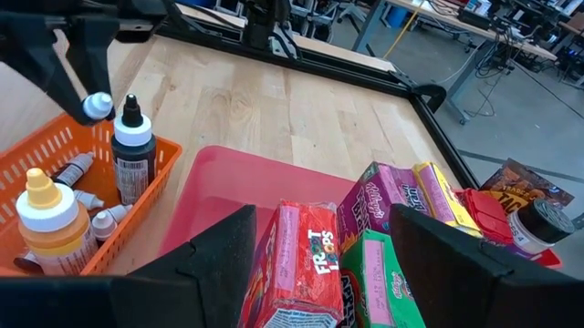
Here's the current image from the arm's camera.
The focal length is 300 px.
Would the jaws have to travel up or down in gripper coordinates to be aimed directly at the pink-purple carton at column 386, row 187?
Move down.
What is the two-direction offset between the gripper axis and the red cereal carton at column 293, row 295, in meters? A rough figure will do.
Go 0.01m left and 0.06m down.
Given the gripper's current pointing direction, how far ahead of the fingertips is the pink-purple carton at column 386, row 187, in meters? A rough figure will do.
Looks like 0.12m.
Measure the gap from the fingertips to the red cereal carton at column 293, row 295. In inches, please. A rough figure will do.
Roughly 3in.
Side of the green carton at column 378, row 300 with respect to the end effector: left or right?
That's right.
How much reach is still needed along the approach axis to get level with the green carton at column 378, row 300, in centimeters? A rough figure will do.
Approx. 4cm.
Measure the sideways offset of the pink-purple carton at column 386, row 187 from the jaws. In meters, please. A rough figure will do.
Looks like 0.06m right.
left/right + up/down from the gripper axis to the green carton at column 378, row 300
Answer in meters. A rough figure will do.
Go 0.04m right and 0.08m down.
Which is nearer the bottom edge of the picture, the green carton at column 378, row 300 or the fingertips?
The green carton at column 378, row 300 is closer to the bottom edge than the fingertips.
